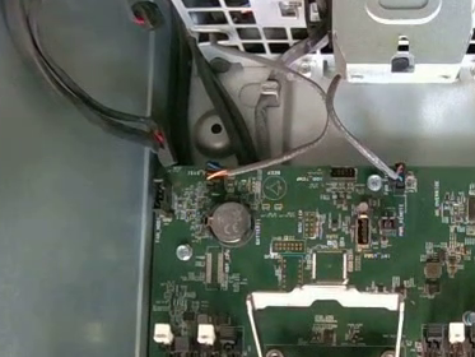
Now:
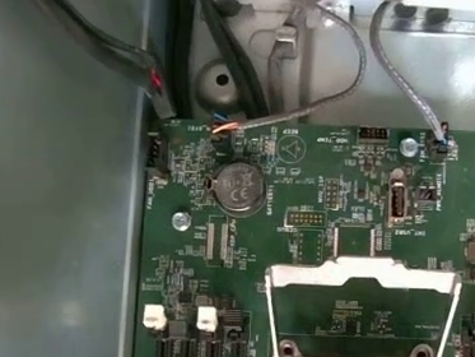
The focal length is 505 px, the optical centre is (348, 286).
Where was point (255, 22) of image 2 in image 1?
[244, 76]
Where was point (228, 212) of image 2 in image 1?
[223, 243]
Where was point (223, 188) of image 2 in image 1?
[217, 223]
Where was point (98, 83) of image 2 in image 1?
[112, 147]
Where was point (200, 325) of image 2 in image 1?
[200, 340]
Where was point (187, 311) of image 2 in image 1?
[191, 328]
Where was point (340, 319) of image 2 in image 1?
[319, 331]
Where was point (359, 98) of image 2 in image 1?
[333, 140]
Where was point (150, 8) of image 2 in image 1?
[154, 73]
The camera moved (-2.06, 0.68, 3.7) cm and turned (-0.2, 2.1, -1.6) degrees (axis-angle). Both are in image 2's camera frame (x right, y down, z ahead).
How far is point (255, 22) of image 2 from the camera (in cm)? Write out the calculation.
In image 1: (244, 76)
Lens distortion: small
Corrected for the turn = (244, 76) rotated by (0.2, -2.1, 1.6) degrees = (230, 69)
Parallax in y = 69 - 22 = 47 px
Pixels from centre = 69 - 286 = -217 px
Depth = (focal length × move down - pixels from centre × move ahead) / parallax = (505 × 0.68 - (-217) × 3.7) / 47 = (343.4 - (-802.9)) / 47 = 1146.3 / 47 = 24.4 cm
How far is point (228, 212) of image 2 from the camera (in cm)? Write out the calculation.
In image 1: (223, 243)
Lens distortion: small
Corrected for the turn = (223, 243) rotated by (0.2, -2.1, 1.6) degrees = (204, 237)
Parallax in y = 237 - 212 = 25 px
Pixels from centre = 237 - 286 = -49 px
Depth = (focal length × move down - pixels from centre × move ahead) / parallax = (505 × 0.68 - (-49) × 3.7) / 25 = (343.4 - (-181.3)) / 25 = 524.7 / 25 = 21.0 cm
